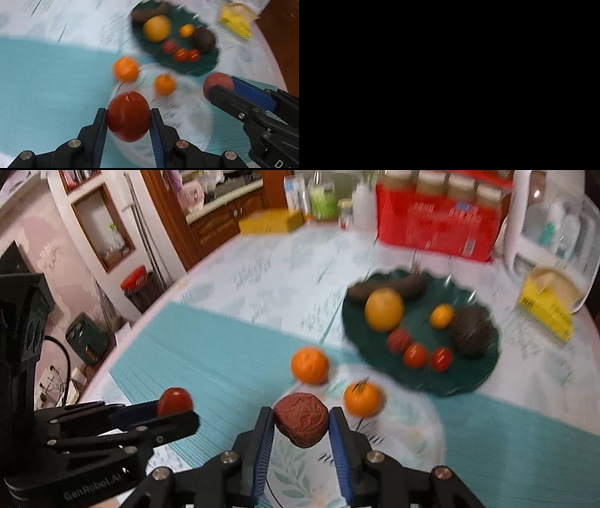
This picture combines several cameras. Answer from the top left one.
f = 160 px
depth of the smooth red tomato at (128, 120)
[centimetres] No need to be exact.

10 cm

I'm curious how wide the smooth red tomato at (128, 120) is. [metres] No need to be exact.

0.03 m

